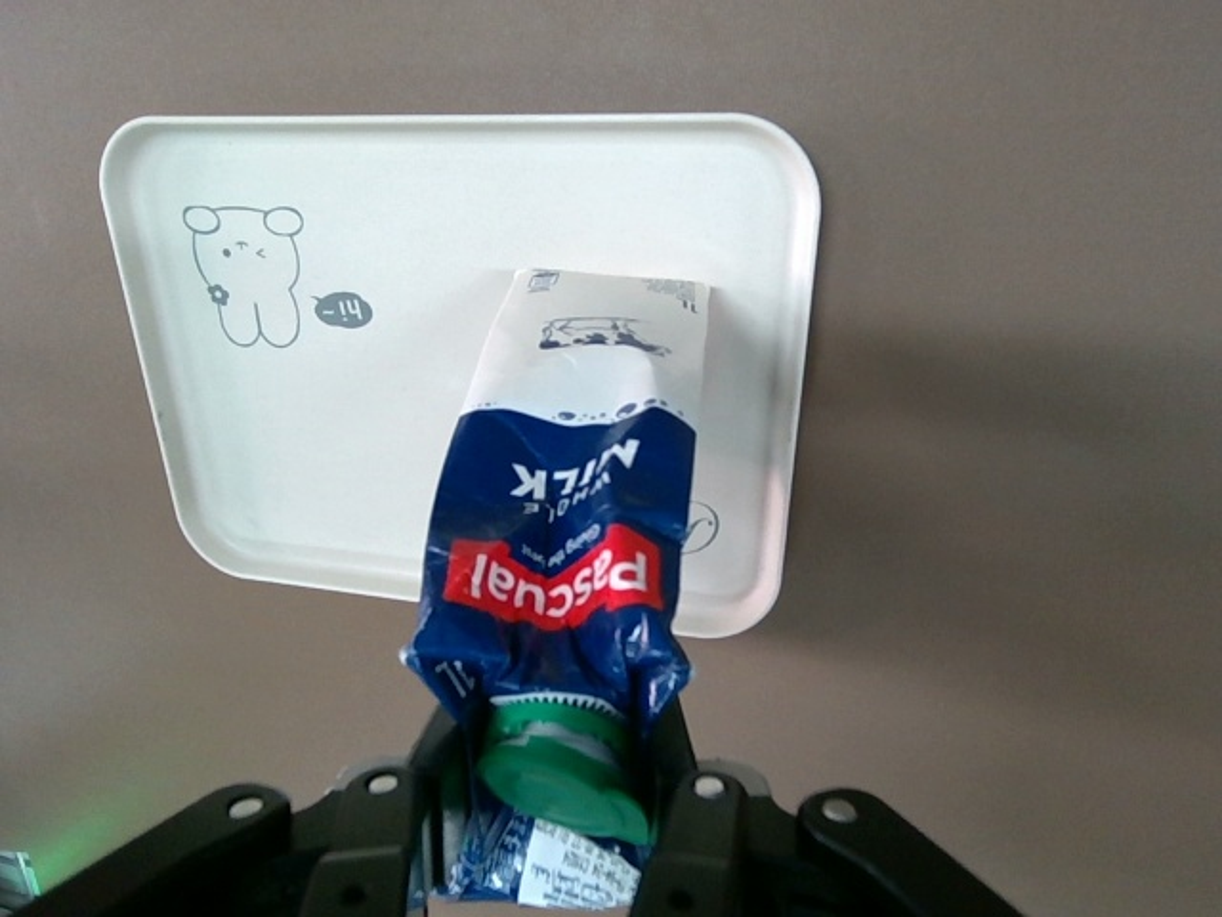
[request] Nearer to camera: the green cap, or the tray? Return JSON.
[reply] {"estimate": "green cap"}
